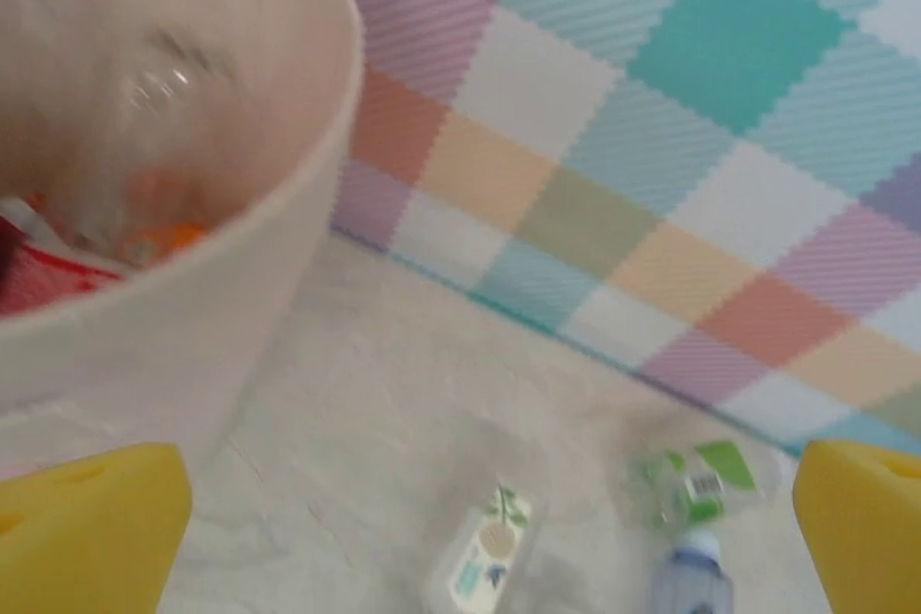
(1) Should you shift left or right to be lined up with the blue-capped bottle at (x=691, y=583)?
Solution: right
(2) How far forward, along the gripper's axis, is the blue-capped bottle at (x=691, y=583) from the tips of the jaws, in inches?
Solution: 8.5
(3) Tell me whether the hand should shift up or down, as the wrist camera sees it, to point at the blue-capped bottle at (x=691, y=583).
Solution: down
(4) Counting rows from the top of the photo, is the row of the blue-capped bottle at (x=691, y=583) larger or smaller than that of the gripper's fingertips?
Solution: larger
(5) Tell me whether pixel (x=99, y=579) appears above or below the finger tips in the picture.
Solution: below
